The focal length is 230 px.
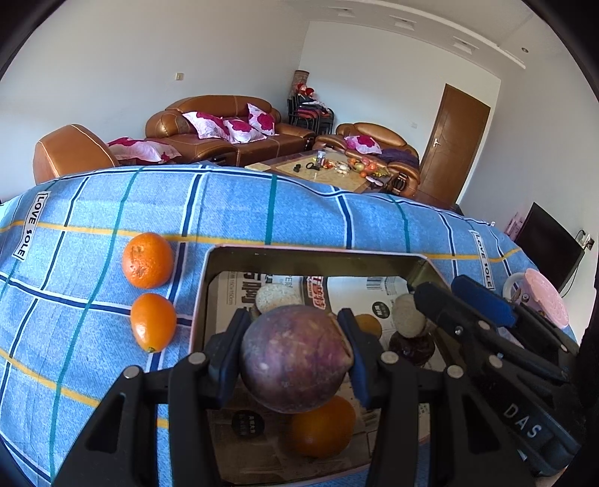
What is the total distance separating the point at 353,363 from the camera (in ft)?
0.276

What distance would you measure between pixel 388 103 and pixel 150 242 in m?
4.261

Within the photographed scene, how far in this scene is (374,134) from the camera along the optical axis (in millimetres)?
3089

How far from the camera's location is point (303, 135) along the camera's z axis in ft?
9.562

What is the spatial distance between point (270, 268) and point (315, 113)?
3.764 meters

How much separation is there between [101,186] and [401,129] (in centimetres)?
422.3

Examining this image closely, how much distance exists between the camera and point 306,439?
0.281ft

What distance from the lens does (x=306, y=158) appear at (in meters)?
1.724

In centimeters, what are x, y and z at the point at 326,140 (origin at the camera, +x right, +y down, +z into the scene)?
(48.4, -165.1, 296.2)

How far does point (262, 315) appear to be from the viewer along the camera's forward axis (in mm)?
96

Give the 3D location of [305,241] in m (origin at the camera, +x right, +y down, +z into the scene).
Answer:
(0.012, -0.014, 0.216)

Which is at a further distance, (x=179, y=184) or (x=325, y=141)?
(x=325, y=141)

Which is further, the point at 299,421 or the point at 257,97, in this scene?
the point at 257,97

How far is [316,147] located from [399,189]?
1.289 m

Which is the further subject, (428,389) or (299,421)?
(299,421)

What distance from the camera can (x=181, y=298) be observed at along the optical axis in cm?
16.8

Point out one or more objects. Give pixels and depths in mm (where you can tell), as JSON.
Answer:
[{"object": "round purple fruit", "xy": [296, 360], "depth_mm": 77}, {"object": "orange", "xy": [322, 427], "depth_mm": 88}, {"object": "small yellow-orange fruit", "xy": [369, 324], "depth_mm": 155}, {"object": "shallow metal tray", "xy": [210, 285]}, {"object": "blue checked tablecloth", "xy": [262, 214], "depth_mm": 213}]

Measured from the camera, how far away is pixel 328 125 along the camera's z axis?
3.486 m
